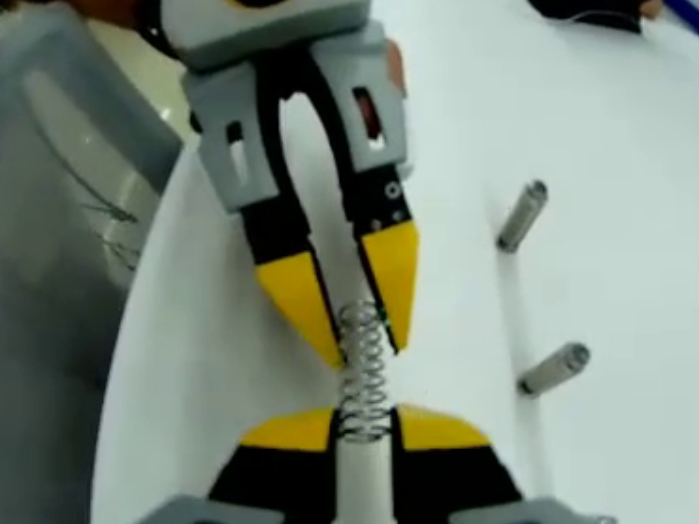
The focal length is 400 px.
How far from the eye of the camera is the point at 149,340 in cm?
20.9

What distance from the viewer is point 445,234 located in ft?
0.816

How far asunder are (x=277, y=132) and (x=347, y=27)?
5.2 centimetres

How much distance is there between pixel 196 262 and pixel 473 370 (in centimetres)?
17.5

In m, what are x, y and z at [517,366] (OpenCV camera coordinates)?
(0.093, 0.061, 0.205)

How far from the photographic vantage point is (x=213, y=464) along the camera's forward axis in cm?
17.7

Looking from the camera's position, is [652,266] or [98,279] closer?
[652,266]

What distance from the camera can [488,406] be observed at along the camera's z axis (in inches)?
7.63

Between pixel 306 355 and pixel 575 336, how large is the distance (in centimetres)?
16.0

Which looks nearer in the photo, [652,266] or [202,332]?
[202,332]

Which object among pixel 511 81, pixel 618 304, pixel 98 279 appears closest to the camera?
pixel 618 304

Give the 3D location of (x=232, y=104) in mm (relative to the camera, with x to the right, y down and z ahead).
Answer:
(-45, -59, 138)

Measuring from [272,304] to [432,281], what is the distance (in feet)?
0.309

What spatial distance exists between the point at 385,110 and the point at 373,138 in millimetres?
12

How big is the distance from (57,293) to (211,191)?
13.7 centimetres

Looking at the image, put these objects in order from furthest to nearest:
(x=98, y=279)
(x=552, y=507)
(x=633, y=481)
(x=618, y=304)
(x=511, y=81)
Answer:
1. (x=511, y=81)
2. (x=98, y=279)
3. (x=618, y=304)
4. (x=633, y=481)
5. (x=552, y=507)

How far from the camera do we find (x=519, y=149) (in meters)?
0.290

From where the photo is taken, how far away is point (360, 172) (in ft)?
0.449

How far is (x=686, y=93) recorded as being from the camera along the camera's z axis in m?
0.370

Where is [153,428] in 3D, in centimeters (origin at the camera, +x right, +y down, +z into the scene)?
(-10.6, 9.3, 18.3)

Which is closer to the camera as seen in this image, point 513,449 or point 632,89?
point 513,449

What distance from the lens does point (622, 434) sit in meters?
0.178

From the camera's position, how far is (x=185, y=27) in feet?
0.353
